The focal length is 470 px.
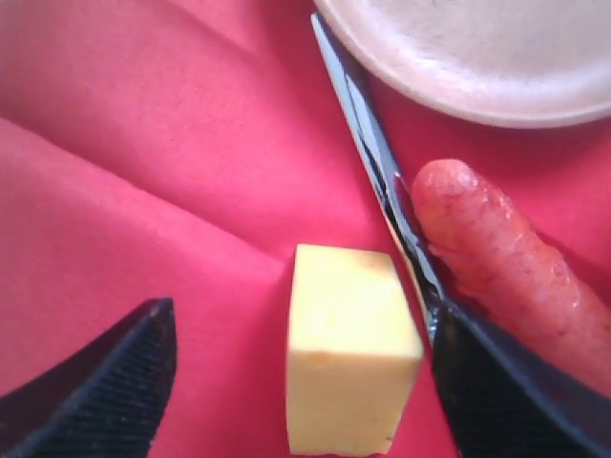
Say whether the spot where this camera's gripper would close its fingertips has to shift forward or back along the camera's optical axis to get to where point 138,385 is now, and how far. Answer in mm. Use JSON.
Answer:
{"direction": "back", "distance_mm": 23}

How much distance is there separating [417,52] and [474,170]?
0.043 metres

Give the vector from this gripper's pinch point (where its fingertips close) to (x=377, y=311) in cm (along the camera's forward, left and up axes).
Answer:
(1.0, -1.9, 0.3)

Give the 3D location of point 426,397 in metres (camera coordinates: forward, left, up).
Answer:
(0.162, -0.042, -0.065)

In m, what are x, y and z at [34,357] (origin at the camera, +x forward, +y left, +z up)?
(0.159, 0.090, -0.050)

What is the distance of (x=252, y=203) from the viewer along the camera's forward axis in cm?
15.8

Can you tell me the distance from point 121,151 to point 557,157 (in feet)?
0.475

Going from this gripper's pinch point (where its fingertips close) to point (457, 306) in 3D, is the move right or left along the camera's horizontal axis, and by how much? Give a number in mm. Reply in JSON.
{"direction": "right", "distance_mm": 35}

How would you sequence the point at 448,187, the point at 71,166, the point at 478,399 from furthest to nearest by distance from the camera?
the point at 71,166 > the point at 448,187 > the point at 478,399

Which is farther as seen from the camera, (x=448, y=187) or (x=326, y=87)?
(x=326, y=87)

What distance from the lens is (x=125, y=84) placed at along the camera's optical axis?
0.510 ft

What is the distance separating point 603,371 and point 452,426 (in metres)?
0.063

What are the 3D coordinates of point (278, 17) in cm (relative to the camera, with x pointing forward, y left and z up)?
(15.5, 0.8, 6.3)

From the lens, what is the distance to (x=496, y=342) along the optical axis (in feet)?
0.310

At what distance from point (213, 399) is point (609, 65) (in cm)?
16.8

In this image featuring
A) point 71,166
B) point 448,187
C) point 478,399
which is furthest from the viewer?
point 71,166

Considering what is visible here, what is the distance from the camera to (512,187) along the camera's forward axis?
15.9 cm

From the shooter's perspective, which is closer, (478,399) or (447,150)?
(478,399)

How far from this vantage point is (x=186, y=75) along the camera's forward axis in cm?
15.6

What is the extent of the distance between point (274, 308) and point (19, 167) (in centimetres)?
9.5

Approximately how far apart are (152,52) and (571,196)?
147 mm

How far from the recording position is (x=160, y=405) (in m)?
0.110

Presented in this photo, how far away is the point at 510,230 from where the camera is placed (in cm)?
13.5

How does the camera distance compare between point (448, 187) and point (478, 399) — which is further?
point (448, 187)

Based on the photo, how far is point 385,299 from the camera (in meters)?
0.135

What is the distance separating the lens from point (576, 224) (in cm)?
16.0

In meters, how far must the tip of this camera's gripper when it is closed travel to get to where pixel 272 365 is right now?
0.048
